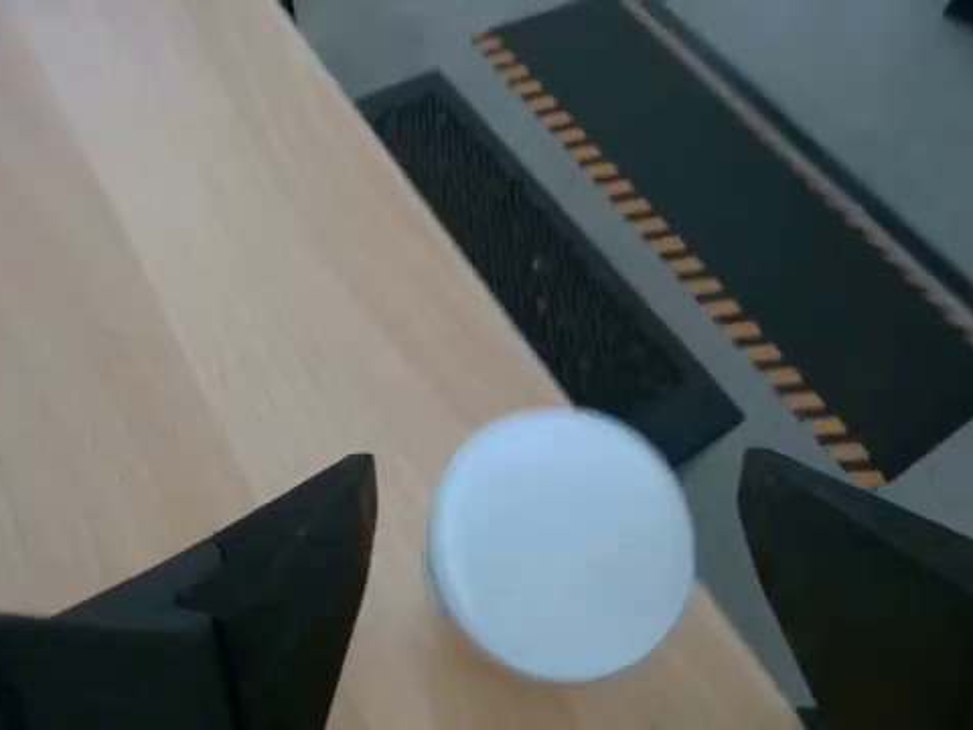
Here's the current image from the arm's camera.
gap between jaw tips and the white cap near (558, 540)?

approx. 10 mm

